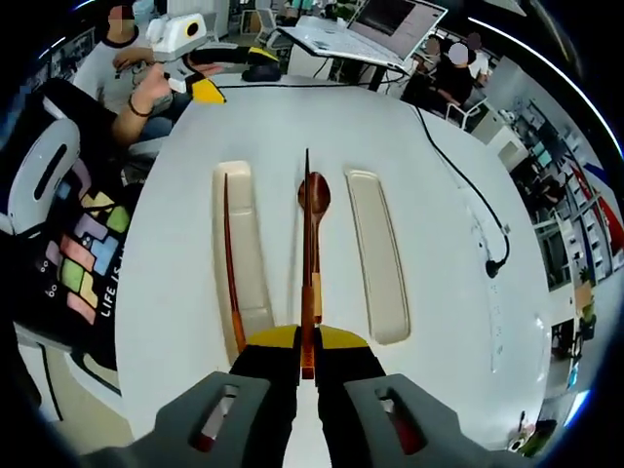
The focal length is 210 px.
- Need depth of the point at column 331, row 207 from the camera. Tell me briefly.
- In this image, the depth of the point at column 331, row 207 is roughly 0.261 meters.
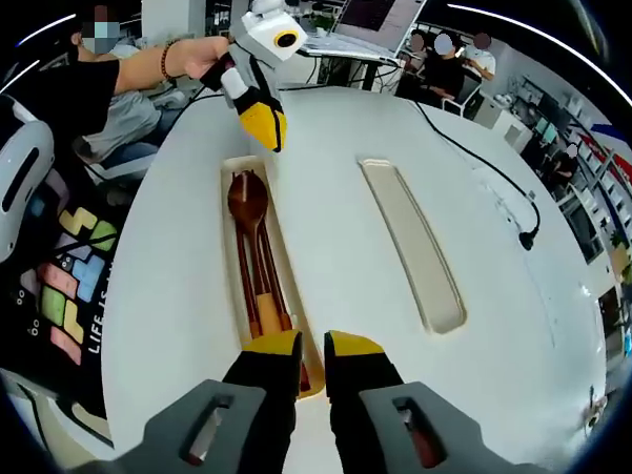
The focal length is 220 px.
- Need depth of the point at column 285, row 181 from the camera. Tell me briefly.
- In this image, the depth of the point at column 285, row 181 is roughly 0.249 meters.
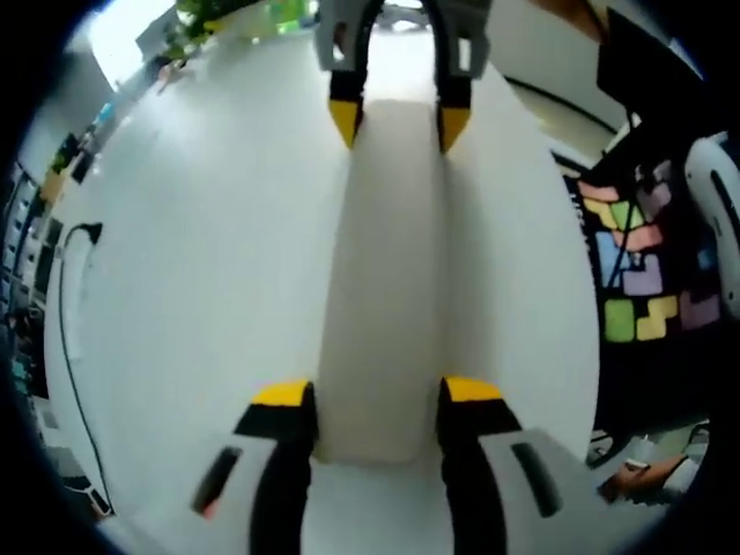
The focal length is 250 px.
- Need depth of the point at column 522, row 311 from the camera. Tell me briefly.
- In this image, the depth of the point at column 522, row 311 is roughly 0.129 meters.
